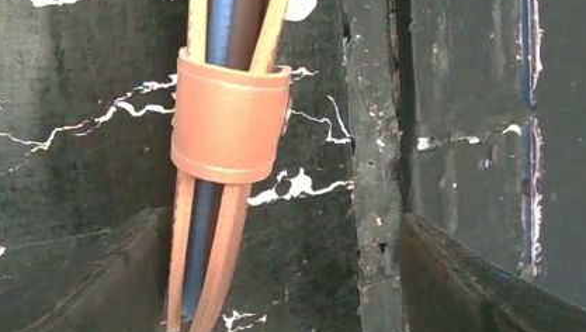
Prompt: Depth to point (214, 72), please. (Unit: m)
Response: 0.113 m

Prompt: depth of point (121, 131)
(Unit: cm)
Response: 19.1 cm

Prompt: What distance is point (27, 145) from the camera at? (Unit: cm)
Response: 17.9 cm

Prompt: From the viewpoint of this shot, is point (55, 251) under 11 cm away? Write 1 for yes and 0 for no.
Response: 0

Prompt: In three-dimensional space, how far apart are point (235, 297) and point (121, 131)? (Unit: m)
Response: 0.072 m

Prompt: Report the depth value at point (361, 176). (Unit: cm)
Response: 24.3 cm

